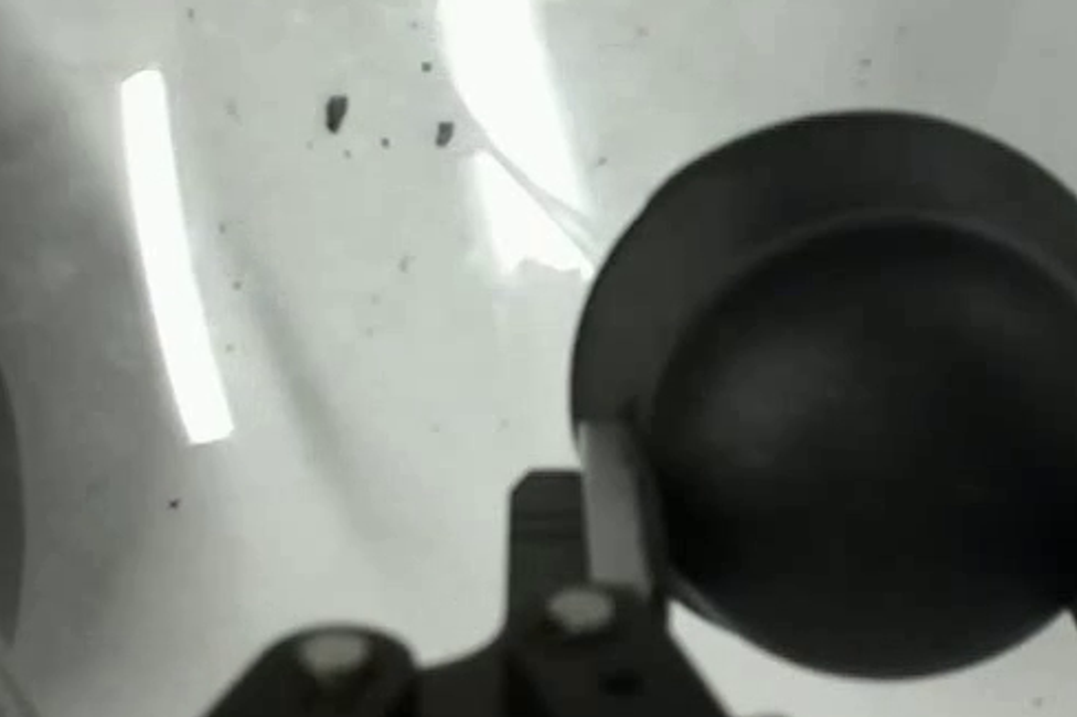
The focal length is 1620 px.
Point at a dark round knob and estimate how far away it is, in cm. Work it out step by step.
Position in the image: (861, 318)
Edges: (733, 143), (1023, 636)
Size in pixels = √((1023 − 733)² + (636 − 143)²) = 572 px
Actual size ≈ 5.9 cm
Depth = focal length × actual size ÷ size in pixels = 1620 × 5.9 ÷ 572 = 16.7 cm
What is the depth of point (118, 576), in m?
0.344
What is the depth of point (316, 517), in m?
0.339
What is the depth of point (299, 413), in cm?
33.1
